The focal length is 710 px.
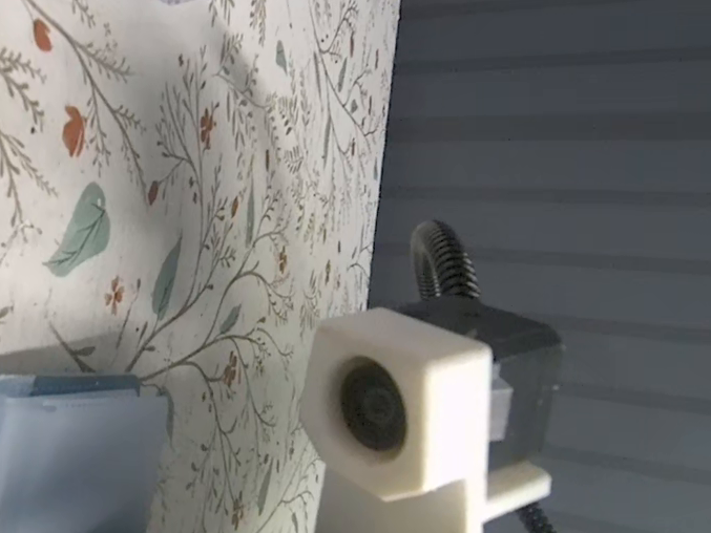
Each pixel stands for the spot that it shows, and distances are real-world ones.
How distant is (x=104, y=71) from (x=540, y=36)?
67.6cm

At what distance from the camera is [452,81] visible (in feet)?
2.64

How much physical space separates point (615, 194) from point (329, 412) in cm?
65.6

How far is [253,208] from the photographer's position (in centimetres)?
33.3

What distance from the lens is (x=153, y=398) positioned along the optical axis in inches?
7.63

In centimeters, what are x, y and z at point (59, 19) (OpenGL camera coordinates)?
(-6.9, 5.6, -16.0)

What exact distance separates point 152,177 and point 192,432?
0.10m

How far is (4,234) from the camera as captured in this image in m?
0.14

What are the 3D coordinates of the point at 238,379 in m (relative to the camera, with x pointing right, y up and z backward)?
(-0.055, -0.049, -0.332)

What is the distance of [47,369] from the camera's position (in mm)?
165

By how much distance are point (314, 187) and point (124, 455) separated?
0.29 metres

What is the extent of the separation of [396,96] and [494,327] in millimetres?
663

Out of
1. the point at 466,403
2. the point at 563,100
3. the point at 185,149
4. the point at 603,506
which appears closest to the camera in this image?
the point at 466,403

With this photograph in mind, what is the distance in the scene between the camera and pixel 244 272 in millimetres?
327

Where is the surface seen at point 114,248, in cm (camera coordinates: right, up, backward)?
(-6.9, 0.5, -19.7)

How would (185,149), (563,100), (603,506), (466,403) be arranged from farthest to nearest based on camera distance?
(563,100)
(603,506)
(185,149)
(466,403)

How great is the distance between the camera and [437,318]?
0.568ft

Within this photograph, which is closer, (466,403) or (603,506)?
(466,403)

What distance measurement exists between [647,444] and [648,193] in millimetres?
210

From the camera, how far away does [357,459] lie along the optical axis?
16.1cm

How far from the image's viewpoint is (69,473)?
154mm

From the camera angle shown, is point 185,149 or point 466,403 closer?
point 466,403

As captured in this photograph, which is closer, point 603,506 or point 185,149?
point 185,149
